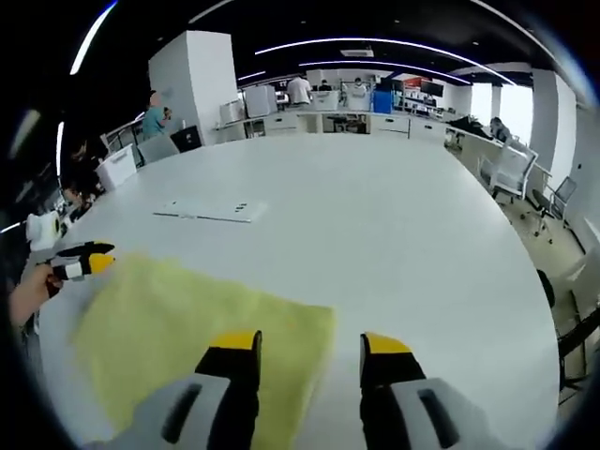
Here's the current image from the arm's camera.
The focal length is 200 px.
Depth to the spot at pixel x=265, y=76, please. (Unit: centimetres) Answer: It's about 486.1 cm away.
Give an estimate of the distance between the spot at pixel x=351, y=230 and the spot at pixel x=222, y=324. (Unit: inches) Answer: It's about 7.2 in.
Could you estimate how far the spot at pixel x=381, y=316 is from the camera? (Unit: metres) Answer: The depth is 0.155 m.
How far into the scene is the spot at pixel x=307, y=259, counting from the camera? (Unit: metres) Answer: Roughly 0.216 m.
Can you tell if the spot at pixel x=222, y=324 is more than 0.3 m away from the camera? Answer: No
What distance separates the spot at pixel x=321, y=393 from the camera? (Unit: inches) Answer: That's 4.4 in.
